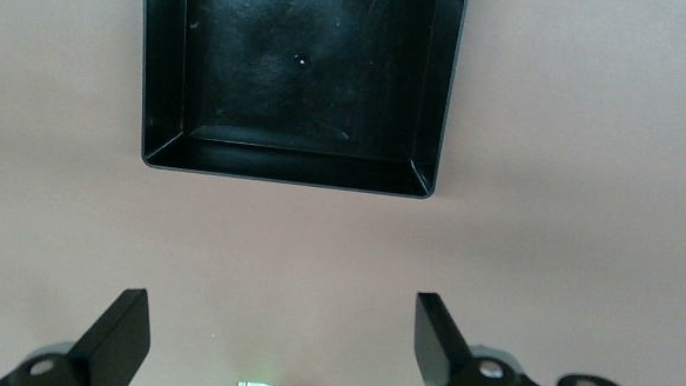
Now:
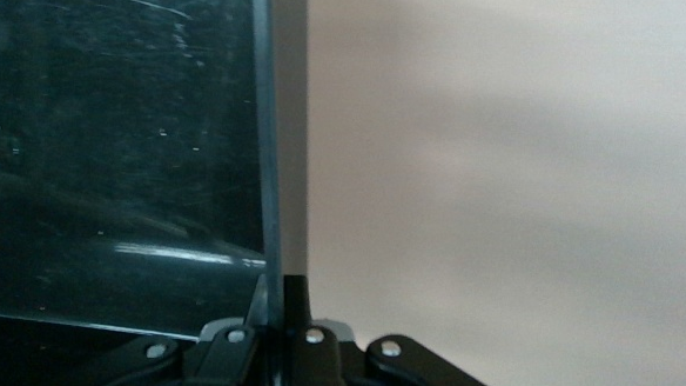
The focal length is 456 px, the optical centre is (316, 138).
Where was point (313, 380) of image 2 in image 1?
on the gripper
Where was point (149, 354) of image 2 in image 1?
on the gripper
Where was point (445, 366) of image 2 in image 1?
on the gripper
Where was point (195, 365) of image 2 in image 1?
on the gripper
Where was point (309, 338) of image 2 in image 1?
on the gripper
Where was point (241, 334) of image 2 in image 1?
on the gripper
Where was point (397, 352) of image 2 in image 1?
on the gripper
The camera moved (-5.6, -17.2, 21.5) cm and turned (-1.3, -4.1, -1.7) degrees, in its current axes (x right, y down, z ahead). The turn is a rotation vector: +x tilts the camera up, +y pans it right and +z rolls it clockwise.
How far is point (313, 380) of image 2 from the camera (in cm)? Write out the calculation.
In image 1: it moves with the camera, so can't triangulate
Depth ≈ 9.4 cm
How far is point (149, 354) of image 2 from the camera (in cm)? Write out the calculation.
In image 1: it moves with the camera, so can't triangulate
Depth ≈ 10.9 cm
